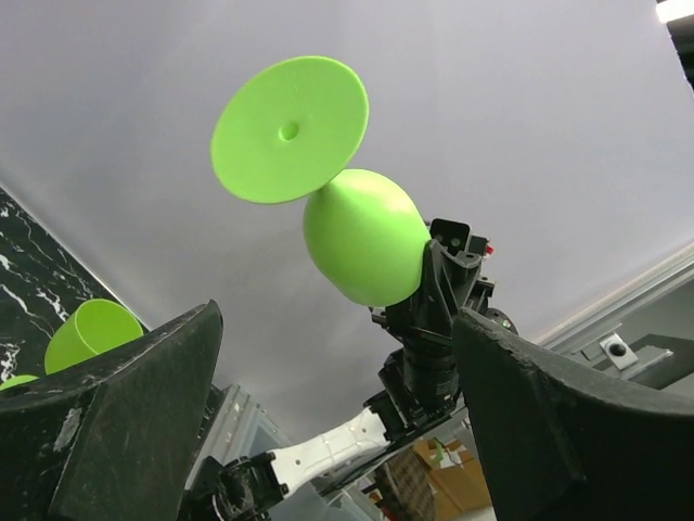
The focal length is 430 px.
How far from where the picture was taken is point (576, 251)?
735 millimetres

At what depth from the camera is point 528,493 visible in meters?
0.089

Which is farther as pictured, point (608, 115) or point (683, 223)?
point (683, 223)

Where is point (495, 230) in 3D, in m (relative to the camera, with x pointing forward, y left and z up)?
(0.724, -0.266, 0.056)

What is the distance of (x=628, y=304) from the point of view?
749 mm

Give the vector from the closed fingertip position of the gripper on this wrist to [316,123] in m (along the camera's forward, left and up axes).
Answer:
(0.028, 0.008, 0.077)

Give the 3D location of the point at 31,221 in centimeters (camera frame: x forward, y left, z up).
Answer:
(69.5, 50.9, 6.9)

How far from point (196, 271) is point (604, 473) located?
0.776 meters

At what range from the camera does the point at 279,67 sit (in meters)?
0.193

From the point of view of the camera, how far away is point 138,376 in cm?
9.1

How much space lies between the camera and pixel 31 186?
0.727 meters

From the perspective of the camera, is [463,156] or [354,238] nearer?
[354,238]

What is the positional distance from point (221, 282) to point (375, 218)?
0.585 meters

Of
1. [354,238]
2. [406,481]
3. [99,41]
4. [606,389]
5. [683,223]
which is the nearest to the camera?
[606,389]

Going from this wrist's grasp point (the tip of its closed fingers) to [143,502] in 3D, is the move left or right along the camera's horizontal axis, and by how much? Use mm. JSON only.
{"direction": "left", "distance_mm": 42}

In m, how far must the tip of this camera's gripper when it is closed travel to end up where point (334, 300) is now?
0.641

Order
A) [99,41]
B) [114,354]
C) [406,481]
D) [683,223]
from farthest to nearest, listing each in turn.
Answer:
1. [406,481]
2. [683,223]
3. [99,41]
4. [114,354]

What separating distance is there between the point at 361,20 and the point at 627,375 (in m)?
0.743

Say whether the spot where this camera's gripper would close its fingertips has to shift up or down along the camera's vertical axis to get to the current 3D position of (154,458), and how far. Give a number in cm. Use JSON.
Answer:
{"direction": "down", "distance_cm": 2.7}

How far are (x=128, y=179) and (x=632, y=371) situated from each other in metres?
0.942

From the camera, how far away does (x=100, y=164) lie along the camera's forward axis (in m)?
0.714

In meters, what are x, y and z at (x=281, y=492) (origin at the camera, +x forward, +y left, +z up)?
(0.552, 0.075, -0.299)

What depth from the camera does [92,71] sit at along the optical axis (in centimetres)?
66.5

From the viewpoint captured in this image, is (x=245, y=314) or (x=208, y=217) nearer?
(x=208, y=217)

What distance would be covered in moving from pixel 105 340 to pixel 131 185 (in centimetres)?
33.3

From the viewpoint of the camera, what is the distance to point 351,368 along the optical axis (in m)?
0.843
